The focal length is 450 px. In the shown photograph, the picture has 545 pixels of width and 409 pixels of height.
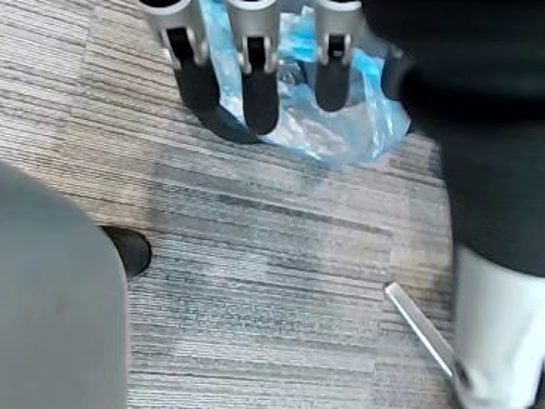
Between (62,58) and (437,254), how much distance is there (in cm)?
58.9

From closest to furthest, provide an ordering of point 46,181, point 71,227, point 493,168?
1. point 493,168
2. point 71,227
3. point 46,181

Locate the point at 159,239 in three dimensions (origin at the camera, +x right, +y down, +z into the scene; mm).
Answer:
(-141, 44, 578)

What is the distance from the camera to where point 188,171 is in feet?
1.951

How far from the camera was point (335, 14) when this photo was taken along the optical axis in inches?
5.22

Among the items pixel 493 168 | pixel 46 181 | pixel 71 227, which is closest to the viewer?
pixel 493 168

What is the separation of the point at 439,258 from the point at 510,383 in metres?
0.672

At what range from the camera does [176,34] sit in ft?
0.427

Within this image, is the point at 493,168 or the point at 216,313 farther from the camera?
the point at 216,313

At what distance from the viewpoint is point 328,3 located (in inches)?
5.11

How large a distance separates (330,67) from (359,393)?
59.1 cm

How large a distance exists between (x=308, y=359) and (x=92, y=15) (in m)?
0.528

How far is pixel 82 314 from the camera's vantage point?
0.476ft

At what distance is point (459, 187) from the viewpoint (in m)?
0.059

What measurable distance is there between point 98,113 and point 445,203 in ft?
1.712

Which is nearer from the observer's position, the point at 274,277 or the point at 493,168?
the point at 493,168

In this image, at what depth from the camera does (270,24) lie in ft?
0.473

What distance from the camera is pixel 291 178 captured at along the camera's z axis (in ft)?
2.083

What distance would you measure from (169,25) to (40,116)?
492 mm

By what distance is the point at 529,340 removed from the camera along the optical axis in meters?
0.061

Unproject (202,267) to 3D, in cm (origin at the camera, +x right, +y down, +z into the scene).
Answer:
(-9.0, 8.2, 59.2)

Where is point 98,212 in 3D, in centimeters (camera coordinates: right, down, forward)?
(-20.8, 0.9, 56.0)
